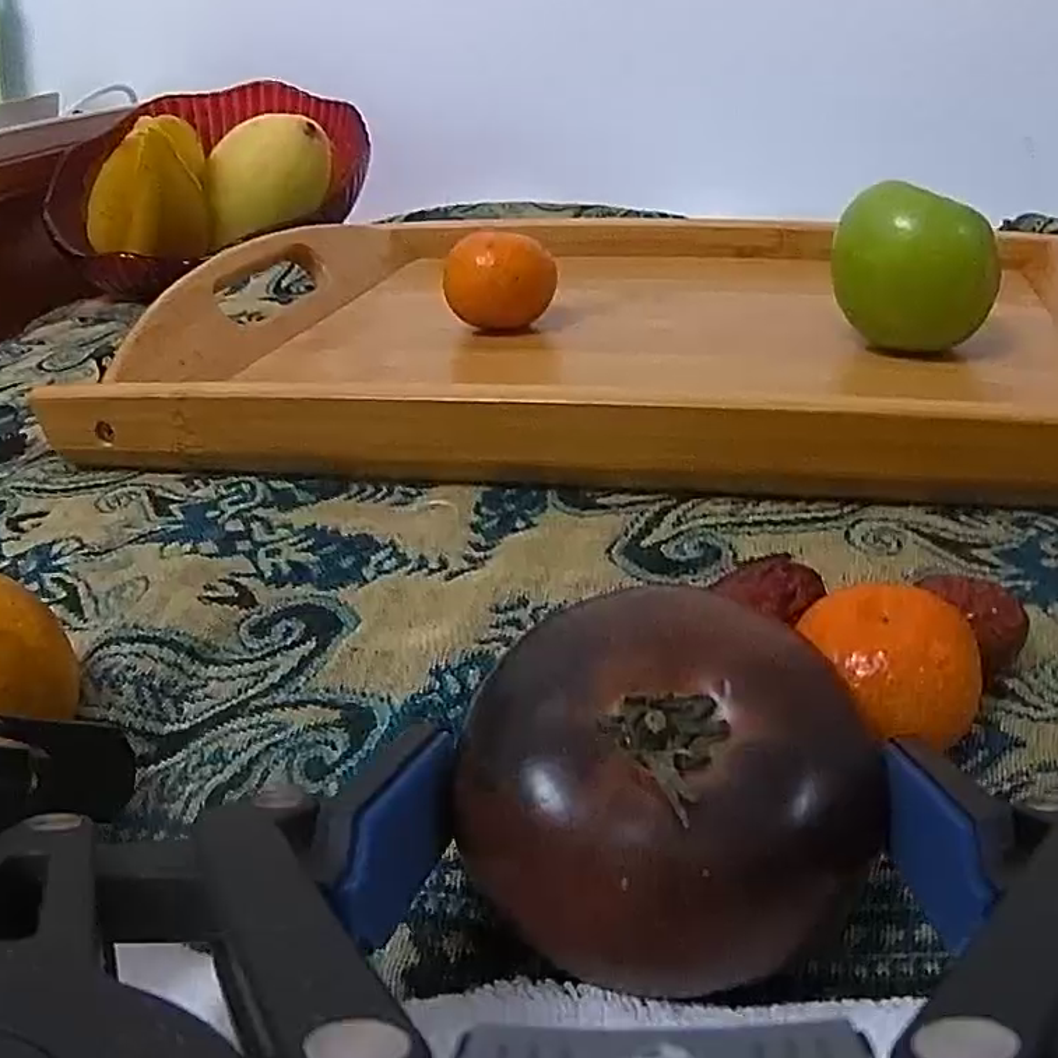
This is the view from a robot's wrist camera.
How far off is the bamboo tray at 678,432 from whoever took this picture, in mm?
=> 263 millimeters
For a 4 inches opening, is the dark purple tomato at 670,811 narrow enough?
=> yes
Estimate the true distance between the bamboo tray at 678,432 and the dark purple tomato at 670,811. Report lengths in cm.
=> 16.0 centimeters
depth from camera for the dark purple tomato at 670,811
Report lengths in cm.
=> 11.2 centimeters
